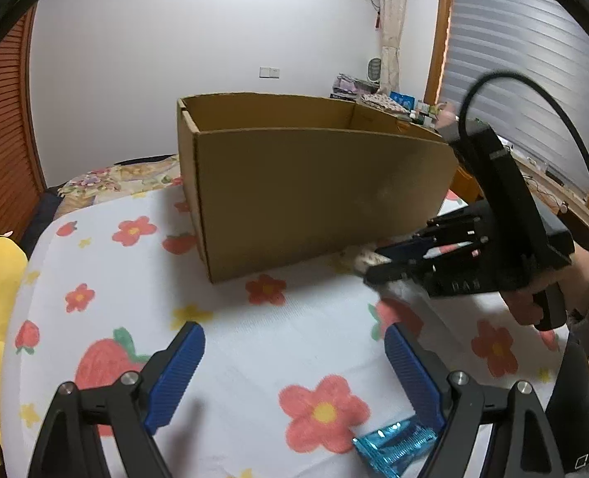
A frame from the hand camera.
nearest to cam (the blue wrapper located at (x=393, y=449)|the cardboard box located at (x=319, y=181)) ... the blue wrapper
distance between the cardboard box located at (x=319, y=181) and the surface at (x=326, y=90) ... 2.3 m
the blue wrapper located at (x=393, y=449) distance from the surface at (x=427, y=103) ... 2.1 m
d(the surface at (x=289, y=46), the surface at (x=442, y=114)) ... 1.3 m
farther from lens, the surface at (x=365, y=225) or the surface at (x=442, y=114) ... the surface at (x=442, y=114)
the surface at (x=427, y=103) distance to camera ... 1.6 m
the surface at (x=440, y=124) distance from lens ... 1.4 m
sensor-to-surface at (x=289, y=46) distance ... 1.6 m
